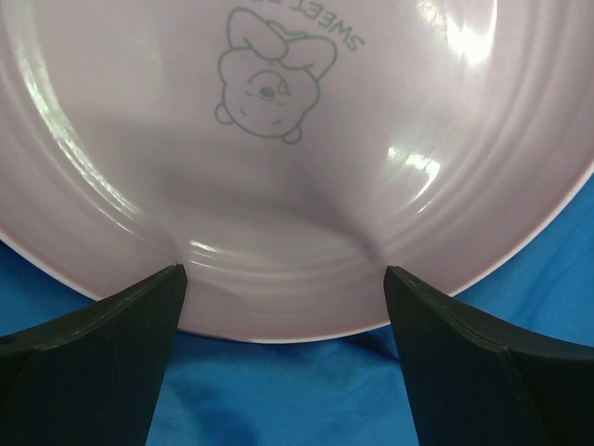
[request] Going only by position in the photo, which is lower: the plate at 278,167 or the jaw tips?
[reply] the jaw tips
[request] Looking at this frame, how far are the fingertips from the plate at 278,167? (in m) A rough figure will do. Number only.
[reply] 0.04
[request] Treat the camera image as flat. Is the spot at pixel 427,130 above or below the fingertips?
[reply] above
